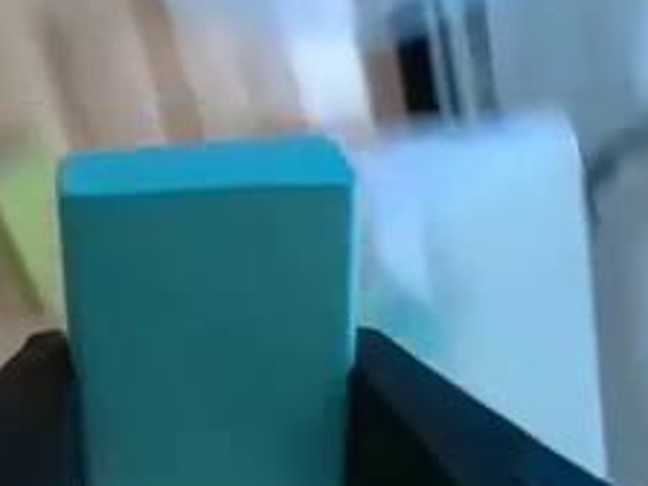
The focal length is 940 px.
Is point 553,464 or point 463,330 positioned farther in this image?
point 463,330

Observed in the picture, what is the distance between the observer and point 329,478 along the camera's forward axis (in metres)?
0.102

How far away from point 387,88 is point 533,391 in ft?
0.527

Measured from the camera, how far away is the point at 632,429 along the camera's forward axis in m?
2.810

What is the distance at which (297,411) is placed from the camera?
98mm

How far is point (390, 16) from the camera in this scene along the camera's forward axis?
45.2cm

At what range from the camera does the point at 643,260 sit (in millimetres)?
2748

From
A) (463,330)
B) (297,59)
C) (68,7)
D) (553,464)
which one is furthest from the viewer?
(463,330)

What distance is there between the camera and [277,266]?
0.092 m

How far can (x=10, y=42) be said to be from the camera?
0.995 ft

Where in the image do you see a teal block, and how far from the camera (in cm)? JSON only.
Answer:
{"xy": [207, 400], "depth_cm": 9.5}

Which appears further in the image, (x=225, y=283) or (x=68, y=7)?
(x=68, y=7)

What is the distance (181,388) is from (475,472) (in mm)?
31

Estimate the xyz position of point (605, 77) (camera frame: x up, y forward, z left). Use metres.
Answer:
(0.402, 2.462, -0.654)

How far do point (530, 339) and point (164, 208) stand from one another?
1.392ft

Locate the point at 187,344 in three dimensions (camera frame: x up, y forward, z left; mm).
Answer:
(-10, 93, 14)

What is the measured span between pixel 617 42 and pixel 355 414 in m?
2.524

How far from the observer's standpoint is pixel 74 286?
0.088 m
